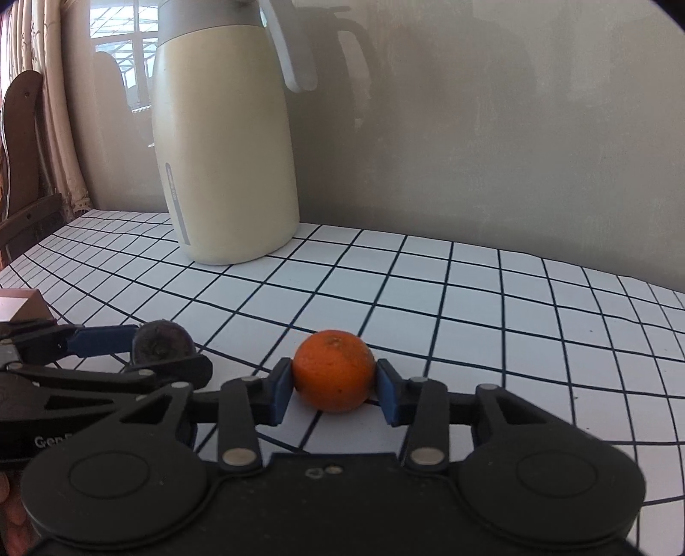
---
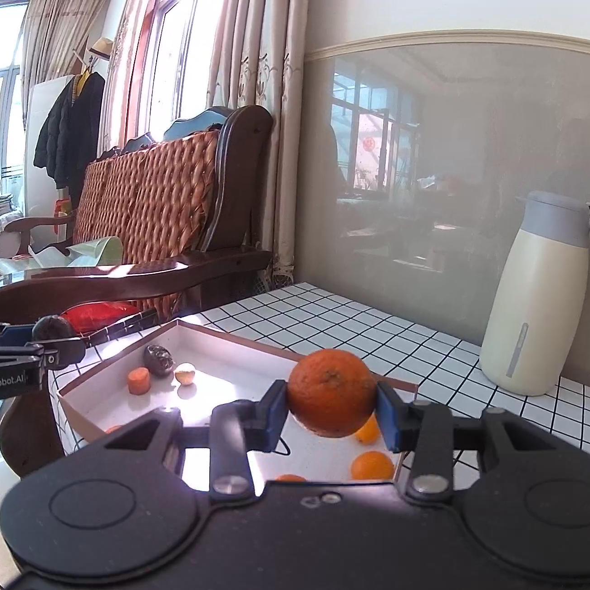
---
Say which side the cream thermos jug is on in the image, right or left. Right
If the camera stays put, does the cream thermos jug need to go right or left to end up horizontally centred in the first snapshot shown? Right
